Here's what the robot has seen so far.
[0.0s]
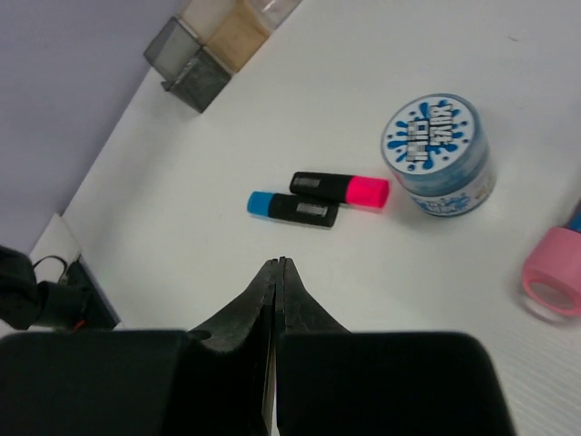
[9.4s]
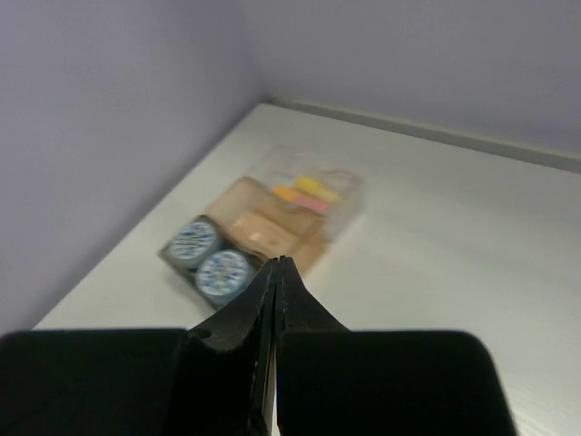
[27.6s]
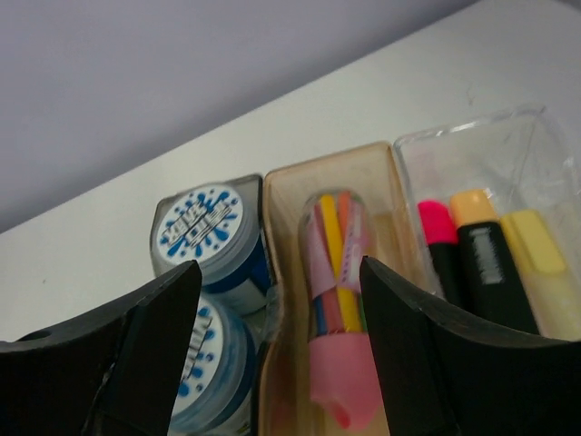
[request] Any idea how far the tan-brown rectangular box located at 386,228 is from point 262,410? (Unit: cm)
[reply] approx. 14.6 centimeters
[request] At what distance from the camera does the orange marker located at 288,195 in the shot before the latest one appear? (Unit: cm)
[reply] approx. 54.5 centimeters
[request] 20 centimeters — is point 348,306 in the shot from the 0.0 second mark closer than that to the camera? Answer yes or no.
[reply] no
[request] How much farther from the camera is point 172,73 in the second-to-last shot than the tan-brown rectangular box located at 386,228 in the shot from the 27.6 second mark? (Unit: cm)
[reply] 36.0 centimeters
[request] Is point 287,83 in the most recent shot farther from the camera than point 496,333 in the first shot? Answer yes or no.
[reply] yes
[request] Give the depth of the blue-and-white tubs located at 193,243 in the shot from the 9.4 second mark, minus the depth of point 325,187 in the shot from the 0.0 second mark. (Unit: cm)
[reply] 12.7 centimeters
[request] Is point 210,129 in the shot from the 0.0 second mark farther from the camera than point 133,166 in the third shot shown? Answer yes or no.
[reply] yes
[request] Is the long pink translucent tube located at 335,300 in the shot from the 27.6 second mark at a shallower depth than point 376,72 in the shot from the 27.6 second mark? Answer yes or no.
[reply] yes
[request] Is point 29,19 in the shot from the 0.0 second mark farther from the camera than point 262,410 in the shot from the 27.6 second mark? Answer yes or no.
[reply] yes
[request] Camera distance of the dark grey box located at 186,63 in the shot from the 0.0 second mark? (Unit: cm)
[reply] approx. 48.4 centimeters
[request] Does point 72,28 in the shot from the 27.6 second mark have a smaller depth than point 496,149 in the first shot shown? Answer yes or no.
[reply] no
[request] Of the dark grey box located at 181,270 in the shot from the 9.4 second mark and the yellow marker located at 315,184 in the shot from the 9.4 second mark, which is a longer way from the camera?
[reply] the yellow marker
